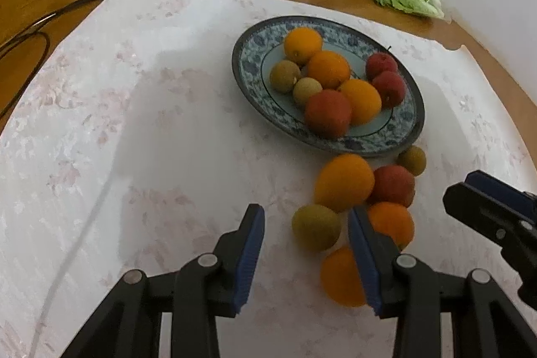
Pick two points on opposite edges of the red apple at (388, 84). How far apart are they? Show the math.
Actual span ≈ 3.1 cm
Edges: (382, 71), (398, 105)
Apparent span = sqrt((398 - 382)^2 + (105 - 71)^2) = 38 px
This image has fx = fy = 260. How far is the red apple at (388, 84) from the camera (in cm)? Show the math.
Distance from the camera = focal length * actual span / apparent span = 260 * 3.1 / 38 = 21.2 cm
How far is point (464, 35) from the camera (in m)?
0.505
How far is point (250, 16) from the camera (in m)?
0.268
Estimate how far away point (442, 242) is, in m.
0.167
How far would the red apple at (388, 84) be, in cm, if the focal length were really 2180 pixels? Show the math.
Distance from the camera = focal length * actual span / apparent span = 2180 * 3.1 / 38 = 177.8 cm
